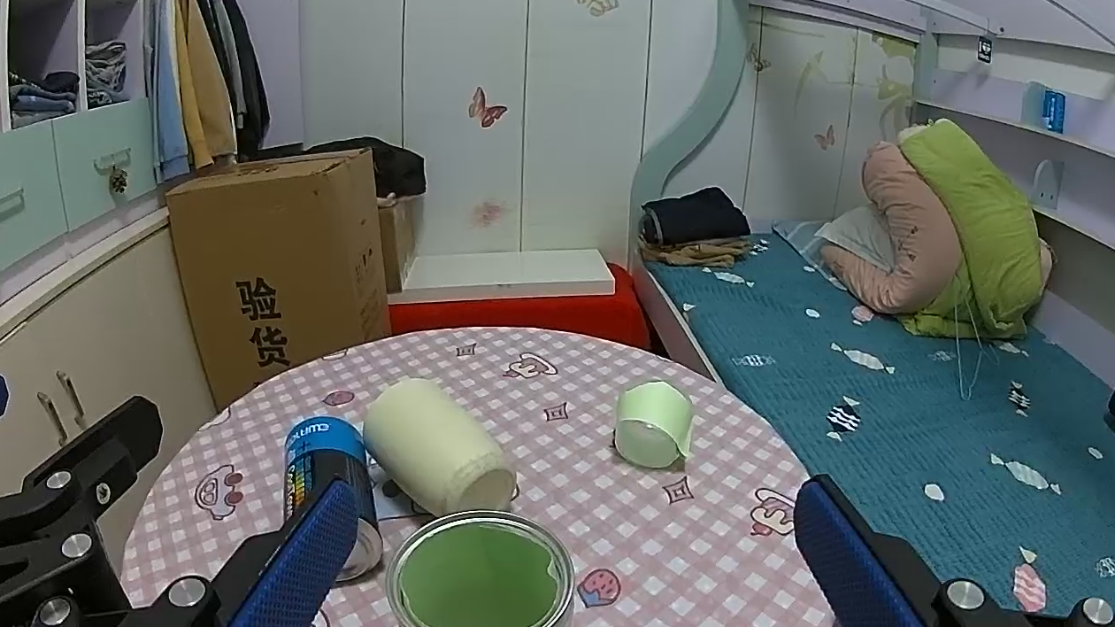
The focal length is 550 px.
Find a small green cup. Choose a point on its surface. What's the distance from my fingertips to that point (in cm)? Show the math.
Where the fingertips would meet: pixel (576, 478), depth: about 12.9 cm
Small green cup: pixel (654, 422), depth: about 40.8 cm
Ahead = object depth - fingertip depth = 40.8 - 12.9 = 27.9 cm
Right of the fingertips: about 6.1 cm
Down from the fingertips: about 3.6 cm
Distance = sqrt(ahead^2 + right^2 + down^2) = sqrt(27.9^2 + 6.1^2 + 3.6^2) = 28.8 cm
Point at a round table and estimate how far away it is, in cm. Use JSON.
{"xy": [661, 602], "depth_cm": 31.1}
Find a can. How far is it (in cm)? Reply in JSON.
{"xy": [329, 460], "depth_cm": 33.5}
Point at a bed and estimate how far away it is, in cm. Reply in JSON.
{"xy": [971, 460], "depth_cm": 79.6}
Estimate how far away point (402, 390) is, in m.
0.387
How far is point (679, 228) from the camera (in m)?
1.609
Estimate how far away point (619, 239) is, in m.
1.889
